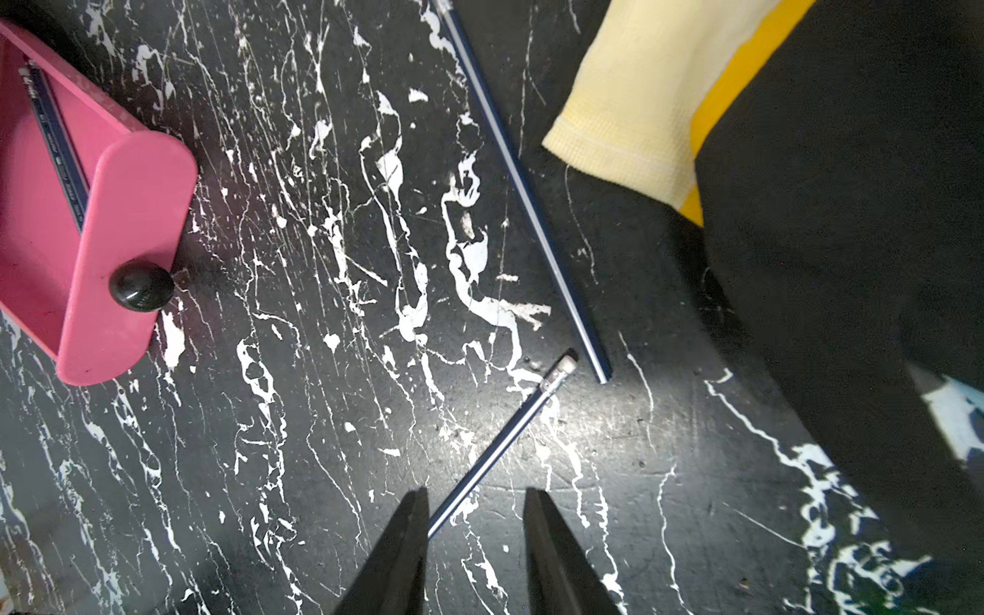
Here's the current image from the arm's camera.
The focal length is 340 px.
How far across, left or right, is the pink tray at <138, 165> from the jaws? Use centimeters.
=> 19.5 cm to the left
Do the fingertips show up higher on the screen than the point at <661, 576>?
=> yes
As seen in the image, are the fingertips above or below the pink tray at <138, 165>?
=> below
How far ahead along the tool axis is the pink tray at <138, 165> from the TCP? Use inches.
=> 5.7 in
